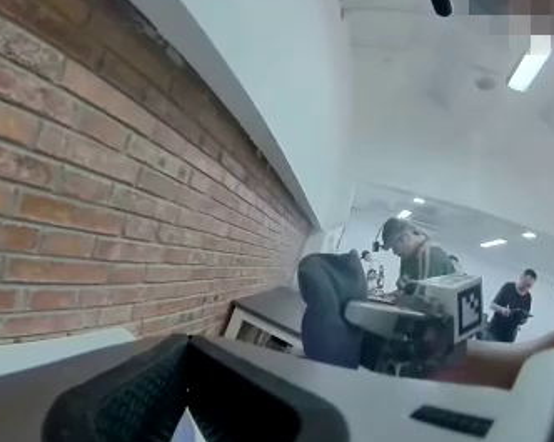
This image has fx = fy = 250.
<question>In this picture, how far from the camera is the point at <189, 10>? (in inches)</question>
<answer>The depth is 13.3 in.</answer>
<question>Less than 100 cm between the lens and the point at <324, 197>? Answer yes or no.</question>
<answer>no</answer>
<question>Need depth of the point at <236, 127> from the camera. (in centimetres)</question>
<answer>86.3 cm or so.</answer>
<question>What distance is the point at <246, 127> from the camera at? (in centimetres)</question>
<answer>Close to 81.5 cm.</answer>
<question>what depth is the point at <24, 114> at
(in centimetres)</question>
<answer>Somewhere near 22.9 cm.</answer>
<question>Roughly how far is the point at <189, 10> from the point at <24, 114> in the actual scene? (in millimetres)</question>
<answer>approx 325 mm</answer>
